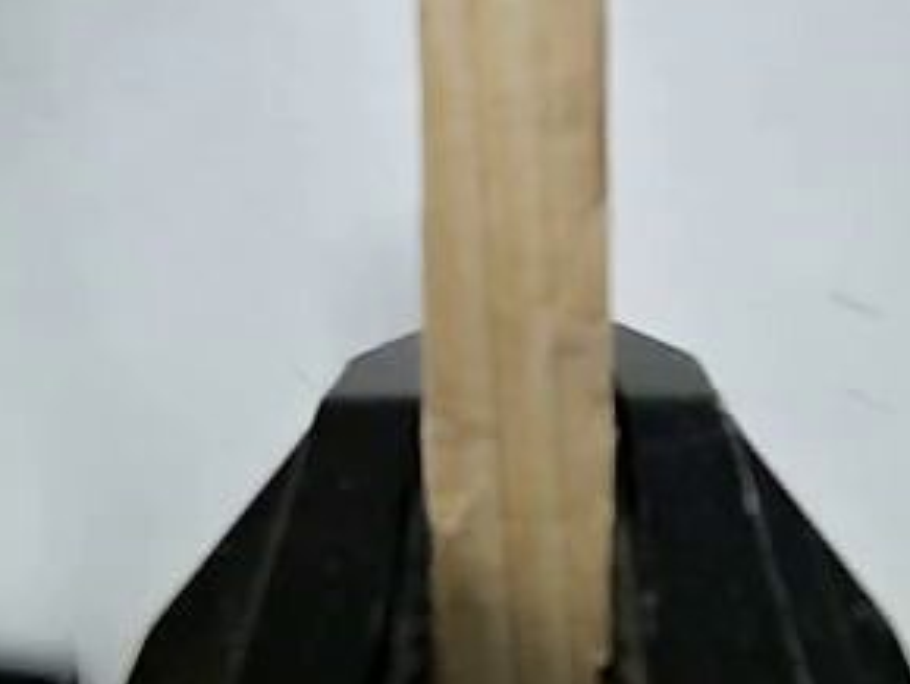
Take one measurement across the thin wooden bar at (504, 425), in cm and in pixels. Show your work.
Actual span ≈ 1.3 cm
Edge pixels: (422, 425), (613, 425)
Span in the image = 613 − 422 = 191 px
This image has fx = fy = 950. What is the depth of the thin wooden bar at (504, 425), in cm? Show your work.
Depth = focal length × actual span ÷ span in the image = 950 × 1.3 ÷ 191 = 6.5 cm
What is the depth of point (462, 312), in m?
0.063
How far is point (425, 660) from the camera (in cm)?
6.3
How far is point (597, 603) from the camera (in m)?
0.064
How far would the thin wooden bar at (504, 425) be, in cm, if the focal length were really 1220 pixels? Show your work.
Depth = focal length × actual span ÷ span in the image = 1220 × 1.3 ÷ 191 = 8.3 cm
